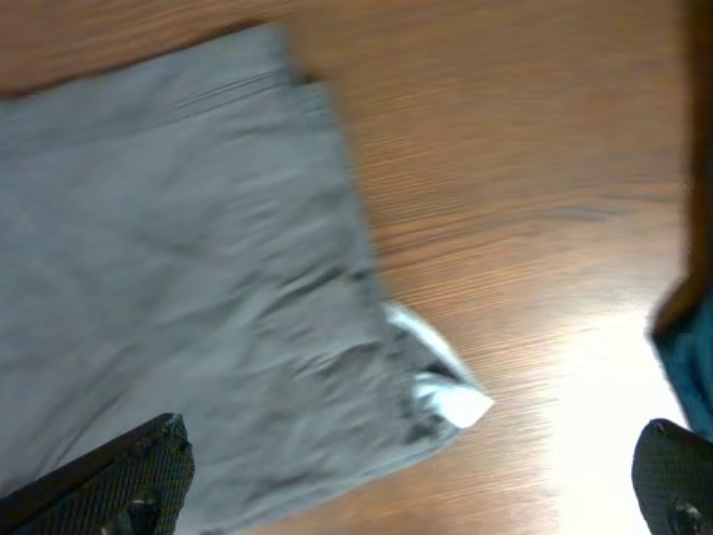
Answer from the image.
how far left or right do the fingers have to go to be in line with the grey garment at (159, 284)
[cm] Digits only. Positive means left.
17.0
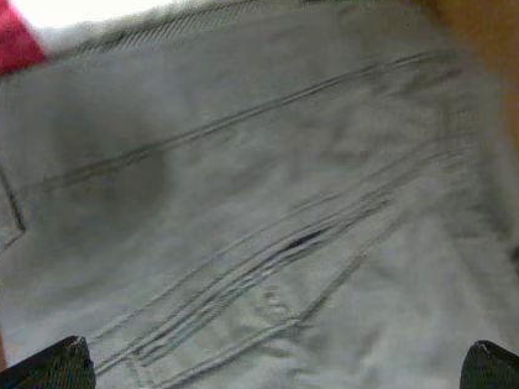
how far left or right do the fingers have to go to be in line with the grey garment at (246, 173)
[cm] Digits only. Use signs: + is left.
1.2
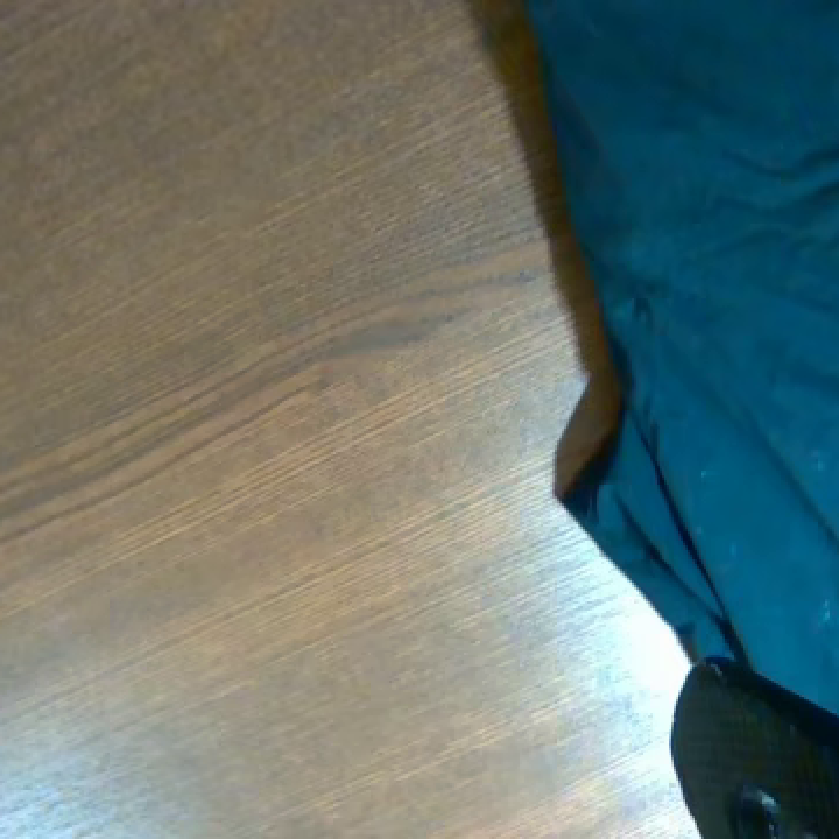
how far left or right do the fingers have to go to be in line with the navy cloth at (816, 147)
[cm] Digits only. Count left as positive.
-17.1
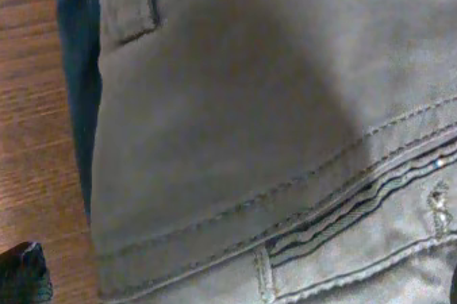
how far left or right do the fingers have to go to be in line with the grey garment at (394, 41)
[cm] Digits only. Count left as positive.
-3.7
